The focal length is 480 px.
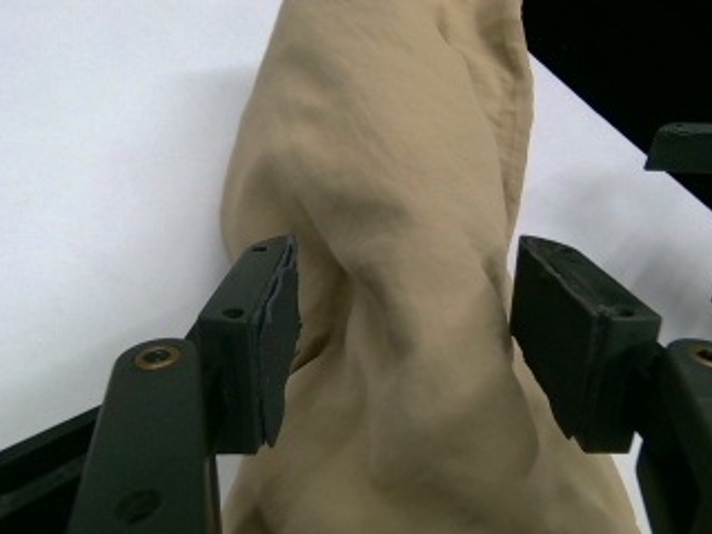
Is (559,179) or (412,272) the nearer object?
(412,272)

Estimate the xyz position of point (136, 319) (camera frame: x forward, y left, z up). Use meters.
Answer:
(0.160, 0.072, -0.017)

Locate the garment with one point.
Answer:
[392,167]

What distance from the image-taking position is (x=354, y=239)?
0.098 metres

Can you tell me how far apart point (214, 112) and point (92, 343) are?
124 millimetres

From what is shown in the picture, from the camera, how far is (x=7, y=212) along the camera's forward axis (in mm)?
164

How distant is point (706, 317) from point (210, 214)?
29.6 centimetres

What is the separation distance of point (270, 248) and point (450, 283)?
0.037m

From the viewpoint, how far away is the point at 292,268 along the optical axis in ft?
0.326

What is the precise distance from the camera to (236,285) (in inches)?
3.35

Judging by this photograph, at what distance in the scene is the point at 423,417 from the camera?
8.6 centimetres

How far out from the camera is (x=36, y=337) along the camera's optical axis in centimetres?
14.6

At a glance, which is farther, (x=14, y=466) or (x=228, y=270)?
(x=228, y=270)

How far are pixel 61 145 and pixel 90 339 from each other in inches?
3.25

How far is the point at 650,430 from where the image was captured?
7.1 centimetres

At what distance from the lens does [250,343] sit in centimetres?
7.5

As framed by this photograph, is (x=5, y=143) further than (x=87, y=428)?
Yes

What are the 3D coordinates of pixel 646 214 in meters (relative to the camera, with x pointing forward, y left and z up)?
(0.334, -0.207, 0.037)
